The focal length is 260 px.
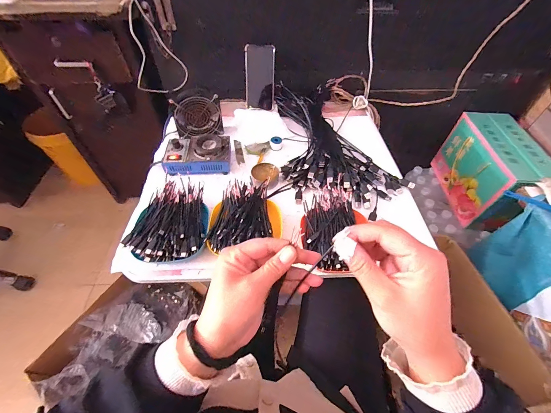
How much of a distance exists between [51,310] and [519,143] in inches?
68.49

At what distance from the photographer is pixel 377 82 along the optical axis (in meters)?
0.783

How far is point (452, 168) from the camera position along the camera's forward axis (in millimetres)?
924

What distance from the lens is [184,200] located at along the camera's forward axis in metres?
0.520

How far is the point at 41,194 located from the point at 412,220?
145.7 cm

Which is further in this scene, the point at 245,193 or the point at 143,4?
the point at 143,4

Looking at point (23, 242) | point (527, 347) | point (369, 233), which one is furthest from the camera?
point (23, 242)

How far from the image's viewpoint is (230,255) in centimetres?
26.1

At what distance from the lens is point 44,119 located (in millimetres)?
1032

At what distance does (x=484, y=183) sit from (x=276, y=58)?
71.1cm

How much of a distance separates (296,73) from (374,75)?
0.752 feet

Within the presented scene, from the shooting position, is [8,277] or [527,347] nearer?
[527,347]

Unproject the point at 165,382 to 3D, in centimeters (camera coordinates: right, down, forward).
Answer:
(-10.2, 16.2, 24.1)

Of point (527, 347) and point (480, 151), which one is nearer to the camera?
point (527, 347)

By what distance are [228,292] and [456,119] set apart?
1.023 meters

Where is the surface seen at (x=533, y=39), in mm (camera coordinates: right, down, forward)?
(704, -456, 716)

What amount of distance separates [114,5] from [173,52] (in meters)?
0.150

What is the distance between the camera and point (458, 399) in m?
0.209

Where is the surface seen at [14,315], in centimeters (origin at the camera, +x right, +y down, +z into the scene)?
(-94.6, 39.7, 95.3)

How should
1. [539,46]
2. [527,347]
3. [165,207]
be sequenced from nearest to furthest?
[165,207]
[527,347]
[539,46]

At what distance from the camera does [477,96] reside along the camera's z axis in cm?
85.1

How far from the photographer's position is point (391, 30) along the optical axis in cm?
69.3

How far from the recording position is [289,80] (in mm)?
770
